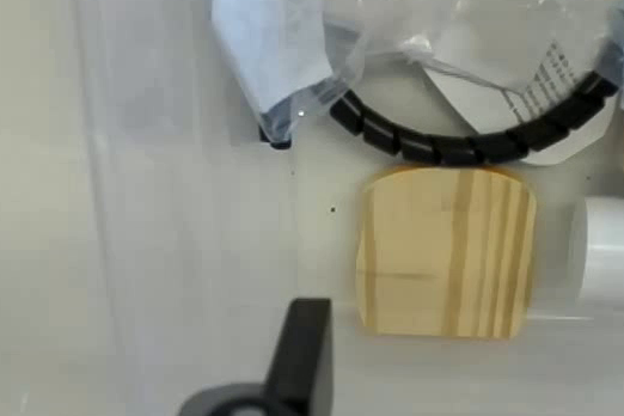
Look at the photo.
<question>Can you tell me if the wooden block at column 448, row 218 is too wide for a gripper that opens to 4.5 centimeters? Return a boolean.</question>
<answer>True</answer>
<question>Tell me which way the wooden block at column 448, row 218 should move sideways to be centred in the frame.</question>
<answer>left</answer>
